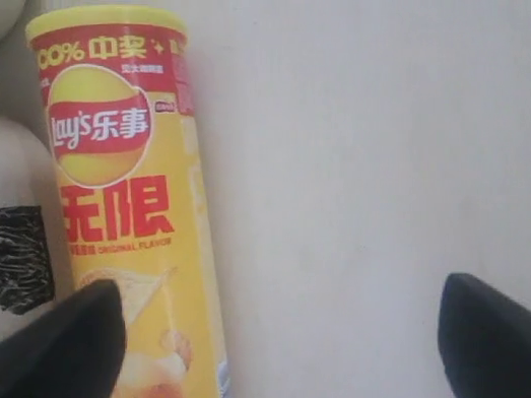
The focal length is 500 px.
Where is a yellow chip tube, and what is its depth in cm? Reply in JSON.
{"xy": [135, 254], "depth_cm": 21.3}
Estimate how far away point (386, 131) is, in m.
0.252
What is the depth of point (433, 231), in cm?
25.2
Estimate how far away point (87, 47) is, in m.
0.202
